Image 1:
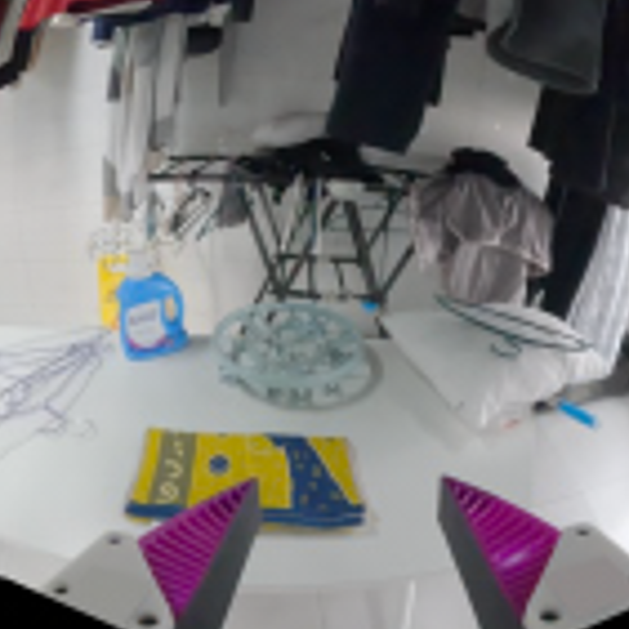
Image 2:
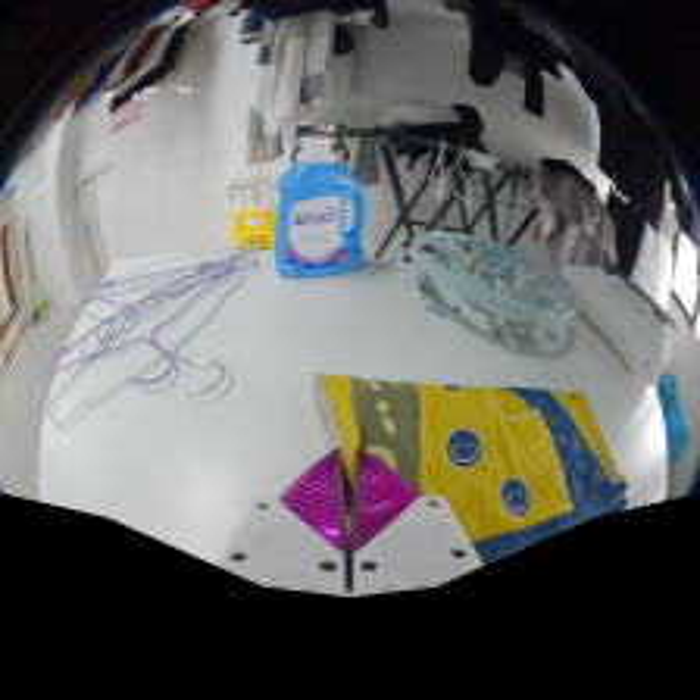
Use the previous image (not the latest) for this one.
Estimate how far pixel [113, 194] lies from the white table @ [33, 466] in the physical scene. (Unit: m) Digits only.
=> 0.91
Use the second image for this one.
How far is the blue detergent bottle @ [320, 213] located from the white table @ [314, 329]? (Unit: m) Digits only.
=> 0.18
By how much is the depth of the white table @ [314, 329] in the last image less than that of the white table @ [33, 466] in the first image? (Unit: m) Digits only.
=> 0.16
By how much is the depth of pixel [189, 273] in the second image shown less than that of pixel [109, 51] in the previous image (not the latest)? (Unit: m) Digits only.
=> 0.87
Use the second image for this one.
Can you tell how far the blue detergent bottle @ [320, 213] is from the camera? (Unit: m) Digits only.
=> 0.37
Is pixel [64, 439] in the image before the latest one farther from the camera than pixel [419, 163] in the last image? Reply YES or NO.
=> NO.
